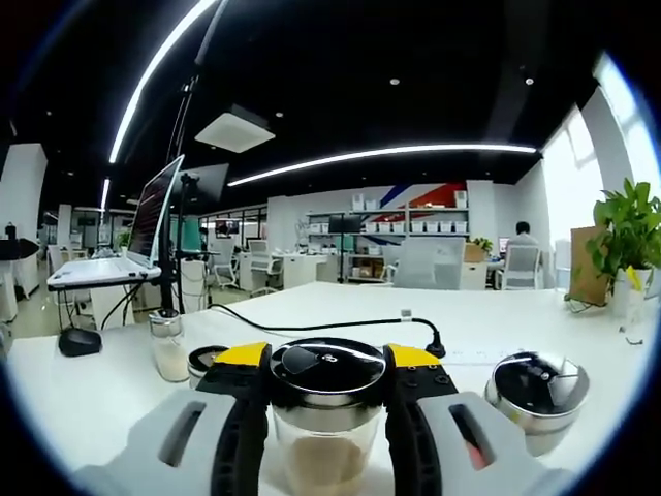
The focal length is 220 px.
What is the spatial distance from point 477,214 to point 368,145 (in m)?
2.739

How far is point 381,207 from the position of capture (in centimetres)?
493.6

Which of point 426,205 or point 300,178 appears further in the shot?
point 300,178

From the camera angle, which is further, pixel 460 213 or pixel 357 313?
pixel 460 213

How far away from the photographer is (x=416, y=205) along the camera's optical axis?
14.963 feet

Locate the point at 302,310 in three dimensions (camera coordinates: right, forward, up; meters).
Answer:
(-0.073, 0.579, -0.172)

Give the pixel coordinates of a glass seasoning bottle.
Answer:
(326, 439)

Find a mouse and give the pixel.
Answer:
(80, 341)

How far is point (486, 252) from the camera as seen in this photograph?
2.279 m

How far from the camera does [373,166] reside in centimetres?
456.4

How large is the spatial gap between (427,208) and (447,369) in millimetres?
4647

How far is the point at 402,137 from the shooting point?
3104 mm

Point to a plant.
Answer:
[625, 243]

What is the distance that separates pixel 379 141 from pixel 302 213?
8.312ft

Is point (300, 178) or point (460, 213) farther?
point (300, 178)

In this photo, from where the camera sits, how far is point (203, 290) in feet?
6.024

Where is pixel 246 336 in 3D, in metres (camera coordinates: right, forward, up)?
(-0.160, 0.377, -0.172)

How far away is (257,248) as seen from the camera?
12.248ft

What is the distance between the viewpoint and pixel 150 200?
0.417 meters

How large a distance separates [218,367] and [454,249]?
134.8 cm

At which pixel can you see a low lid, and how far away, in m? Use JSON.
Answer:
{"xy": [203, 357], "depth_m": 0.132}

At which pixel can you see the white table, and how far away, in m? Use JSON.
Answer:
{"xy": [485, 331], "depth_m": 0.351}

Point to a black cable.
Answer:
(331, 326)
